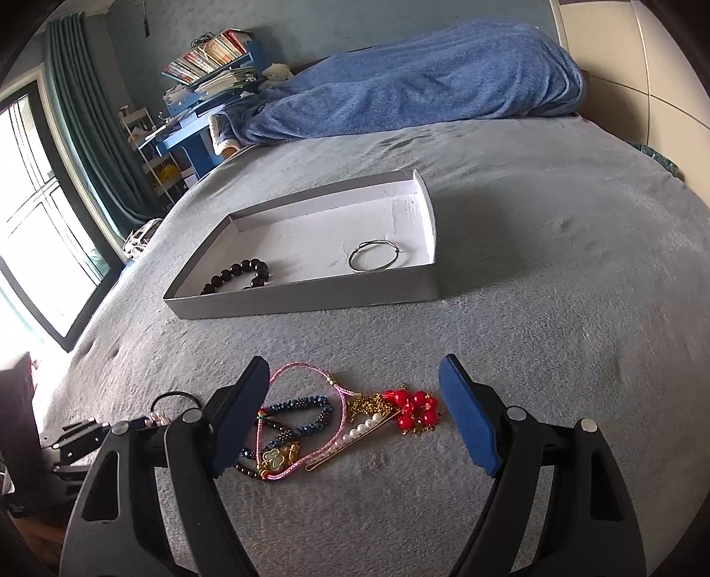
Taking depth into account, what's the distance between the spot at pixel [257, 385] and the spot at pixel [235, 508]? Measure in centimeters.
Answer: 11.1 centimeters.
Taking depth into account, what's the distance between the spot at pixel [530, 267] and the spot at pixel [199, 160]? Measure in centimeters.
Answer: 208.7 centimeters.
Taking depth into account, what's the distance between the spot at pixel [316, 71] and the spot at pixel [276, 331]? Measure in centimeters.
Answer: 120.9 centimeters.
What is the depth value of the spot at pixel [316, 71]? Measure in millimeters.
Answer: 906 millimeters.
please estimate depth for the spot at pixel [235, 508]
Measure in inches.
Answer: 4.8 inches.
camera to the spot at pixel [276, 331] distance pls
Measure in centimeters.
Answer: 23.0 centimeters.
